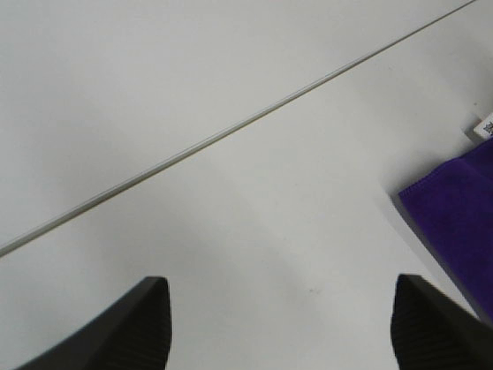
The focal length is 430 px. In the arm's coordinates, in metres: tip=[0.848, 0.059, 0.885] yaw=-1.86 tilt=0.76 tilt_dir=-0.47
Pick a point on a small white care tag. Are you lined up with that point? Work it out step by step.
Small white care tag: at (491, 126)
Going straight down, the gripper lands at: (228, 339)
Offset right in the picture ≈ 0.222 m
Offset up in the picture ≈ 0.183 m
Picture right, in the arm's axes = (cos(yaw), sin(yaw)) = (cos(-1.86), sin(-1.86)) = (-0.285, -0.958)
Picture up, in the arm's axes = (-sin(yaw), cos(yaw)) = (0.958, -0.285)
Move = offset right × picture right + offset up × picture up = 0.222 × (-0.285, -0.958) + 0.183 × (0.958, -0.285) = (0.112, -0.265) m
Target = tip + move = (0.848, 0.059) + (0.112, -0.265) = (0.960, -0.206) m
Distance to move = √(0.112² + (-0.265)²) = 0.288 m
Lined up (within 0.02 m)? 0.288 ≥ 0.02, so no
